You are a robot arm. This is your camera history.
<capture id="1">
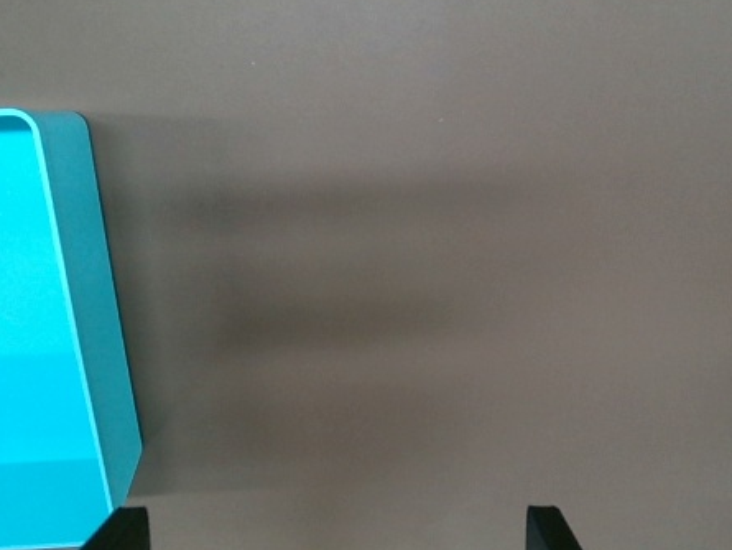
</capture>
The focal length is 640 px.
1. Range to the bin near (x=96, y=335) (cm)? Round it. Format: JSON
{"answer_cm": 48}
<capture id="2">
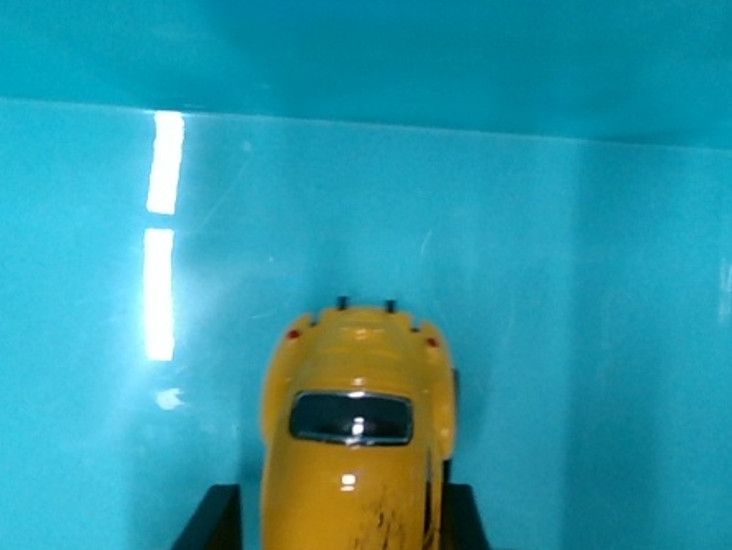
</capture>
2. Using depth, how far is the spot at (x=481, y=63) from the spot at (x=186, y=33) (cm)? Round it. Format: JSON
{"answer_cm": 6}
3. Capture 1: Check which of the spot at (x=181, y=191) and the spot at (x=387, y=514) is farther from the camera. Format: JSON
{"answer": "spot at (x=387, y=514)"}
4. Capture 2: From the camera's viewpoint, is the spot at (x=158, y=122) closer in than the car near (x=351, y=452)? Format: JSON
{"answer": false}
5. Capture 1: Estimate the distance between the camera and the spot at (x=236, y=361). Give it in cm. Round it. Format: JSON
{"answer_cm": 55}
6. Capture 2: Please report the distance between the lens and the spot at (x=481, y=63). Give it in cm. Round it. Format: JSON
{"answer_cm": 13}
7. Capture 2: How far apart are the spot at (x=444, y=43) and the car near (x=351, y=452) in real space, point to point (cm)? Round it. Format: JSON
{"answer_cm": 9}
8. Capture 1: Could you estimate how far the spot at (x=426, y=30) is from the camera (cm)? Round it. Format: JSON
{"answer_cm": 47}
